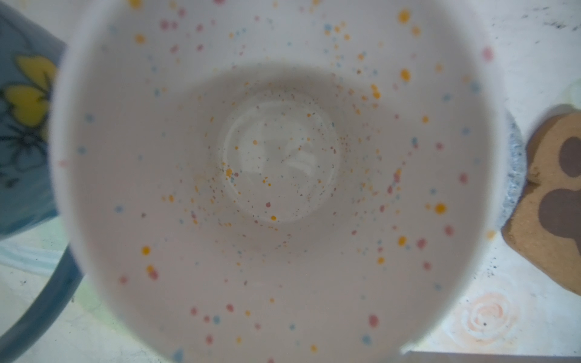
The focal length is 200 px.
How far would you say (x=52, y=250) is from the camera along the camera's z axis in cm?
14.6

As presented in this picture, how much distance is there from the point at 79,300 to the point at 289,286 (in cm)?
17.5

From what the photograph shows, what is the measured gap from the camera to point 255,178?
12.9cm

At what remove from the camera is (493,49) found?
0.442 feet

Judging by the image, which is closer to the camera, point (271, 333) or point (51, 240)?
point (271, 333)

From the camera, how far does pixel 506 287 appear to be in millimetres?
148

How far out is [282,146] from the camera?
0.418 ft

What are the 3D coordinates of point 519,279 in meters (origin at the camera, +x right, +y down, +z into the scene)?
(0.171, 0.071, 0.147)

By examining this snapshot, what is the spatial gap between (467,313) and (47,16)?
0.350 metres

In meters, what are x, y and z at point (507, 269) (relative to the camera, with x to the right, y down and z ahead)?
(0.161, 0.064, 0.147)

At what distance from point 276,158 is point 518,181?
163mm

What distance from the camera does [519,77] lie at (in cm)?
13.7

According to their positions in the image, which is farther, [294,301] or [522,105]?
[522,105]

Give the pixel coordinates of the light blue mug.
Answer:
(22,125)

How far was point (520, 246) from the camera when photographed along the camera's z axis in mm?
141

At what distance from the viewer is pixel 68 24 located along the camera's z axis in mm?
135

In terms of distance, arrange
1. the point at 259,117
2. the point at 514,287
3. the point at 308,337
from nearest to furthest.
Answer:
the point at 308,337 → the point at 259,117 → the point at 514,287
